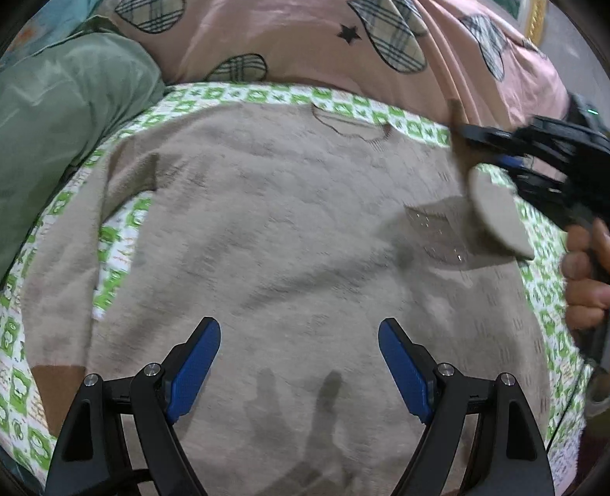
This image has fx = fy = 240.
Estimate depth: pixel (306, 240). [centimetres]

approx. 21.9cm

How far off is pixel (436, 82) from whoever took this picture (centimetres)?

approx. 37.4cm

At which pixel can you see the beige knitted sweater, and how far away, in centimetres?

(289, 236), 21.8cm

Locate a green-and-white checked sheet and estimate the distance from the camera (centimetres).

(121, 244), 18.7cm

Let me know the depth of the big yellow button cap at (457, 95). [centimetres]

not found

